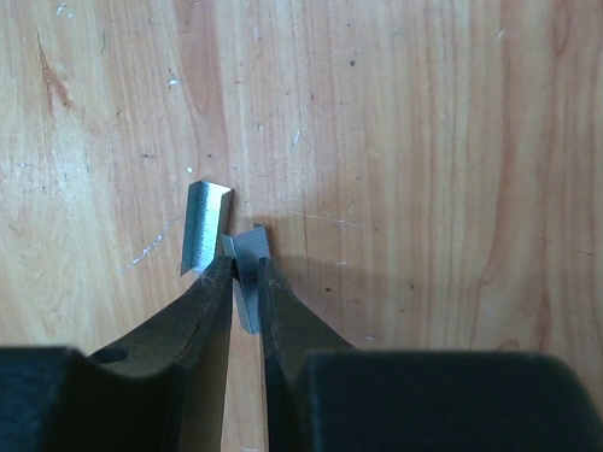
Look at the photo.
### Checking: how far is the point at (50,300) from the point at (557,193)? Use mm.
198

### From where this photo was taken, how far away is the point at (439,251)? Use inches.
5.5

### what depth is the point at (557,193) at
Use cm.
12.5

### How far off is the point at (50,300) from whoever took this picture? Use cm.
20.2

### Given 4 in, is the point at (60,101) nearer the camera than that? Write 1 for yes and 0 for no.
0

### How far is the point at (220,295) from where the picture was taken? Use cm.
11.1

